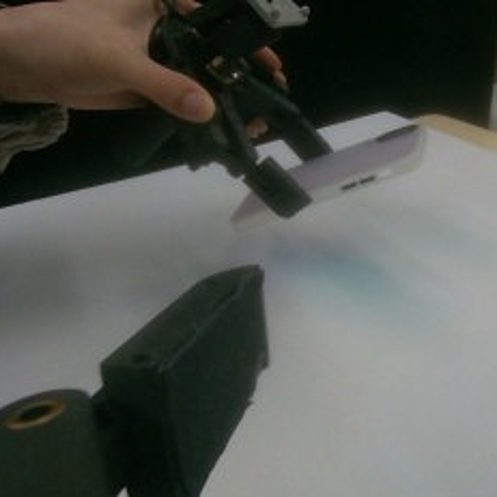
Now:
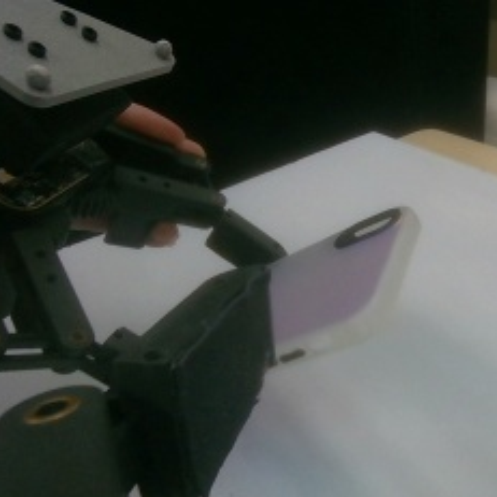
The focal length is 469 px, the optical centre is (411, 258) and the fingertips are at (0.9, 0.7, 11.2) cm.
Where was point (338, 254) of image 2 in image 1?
[379, 146]
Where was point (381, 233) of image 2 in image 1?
[407, 134]
